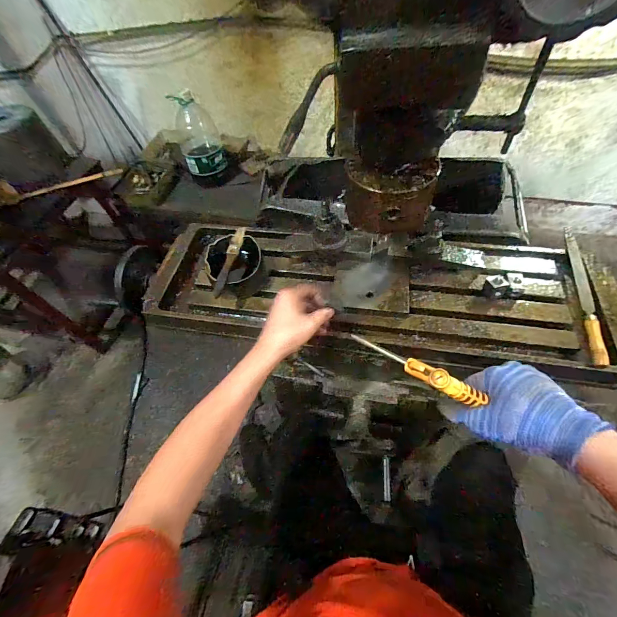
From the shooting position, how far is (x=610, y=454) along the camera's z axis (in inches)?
10.38

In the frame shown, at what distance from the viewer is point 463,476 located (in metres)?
0.590

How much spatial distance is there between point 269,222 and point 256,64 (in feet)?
4.144

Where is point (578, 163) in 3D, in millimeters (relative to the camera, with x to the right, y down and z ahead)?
(1244, -670, 1463)

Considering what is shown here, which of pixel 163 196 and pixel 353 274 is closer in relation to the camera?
pixel 353 274

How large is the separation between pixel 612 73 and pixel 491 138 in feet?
1.354

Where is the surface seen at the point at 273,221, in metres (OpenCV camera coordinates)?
(-0.078, -0.193, 0.708)

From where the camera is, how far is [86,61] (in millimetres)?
1551

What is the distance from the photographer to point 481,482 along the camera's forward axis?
57.1cm

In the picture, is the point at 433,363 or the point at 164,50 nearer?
the point at 433,363

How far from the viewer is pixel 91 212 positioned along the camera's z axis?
1442 millimetres

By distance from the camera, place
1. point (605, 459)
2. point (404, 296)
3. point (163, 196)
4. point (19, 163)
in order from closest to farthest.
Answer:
1. point (605, 459)
2. point (404, 296)
3. point (19, 163)
4. point (163, 196)

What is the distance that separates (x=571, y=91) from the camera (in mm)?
1247

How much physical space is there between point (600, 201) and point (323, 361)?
180.3 cm

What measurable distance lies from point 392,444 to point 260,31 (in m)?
1.671

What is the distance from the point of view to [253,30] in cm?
136.7

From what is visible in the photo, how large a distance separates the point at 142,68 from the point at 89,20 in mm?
284

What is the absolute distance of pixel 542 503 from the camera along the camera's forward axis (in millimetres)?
1164

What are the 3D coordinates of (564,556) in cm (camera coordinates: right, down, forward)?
(88.8, 86.1, 110.2)

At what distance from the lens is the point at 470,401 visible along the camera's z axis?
1.064 ft

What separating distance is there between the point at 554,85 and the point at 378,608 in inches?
68.92

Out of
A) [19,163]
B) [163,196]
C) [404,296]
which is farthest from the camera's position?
[163,196]

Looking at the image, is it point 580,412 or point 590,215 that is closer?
point 580,412
